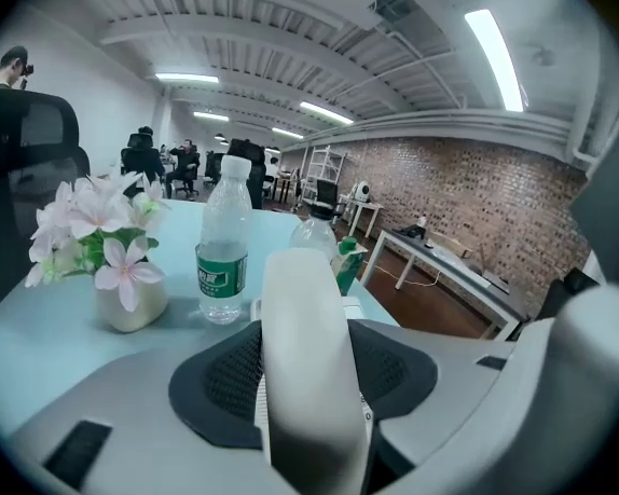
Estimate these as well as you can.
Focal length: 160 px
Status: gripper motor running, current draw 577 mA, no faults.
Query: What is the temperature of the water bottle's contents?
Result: Can't tell from the photo.
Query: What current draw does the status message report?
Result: 577 mA
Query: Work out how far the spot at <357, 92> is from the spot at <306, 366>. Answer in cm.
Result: That's roughly 394.3 centimeters.
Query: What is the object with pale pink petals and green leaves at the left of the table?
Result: A small pot of flowers
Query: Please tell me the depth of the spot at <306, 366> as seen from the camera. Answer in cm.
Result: Depth: 7.7 centimeters.
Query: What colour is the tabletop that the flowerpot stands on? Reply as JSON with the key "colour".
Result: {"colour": "light blue"}
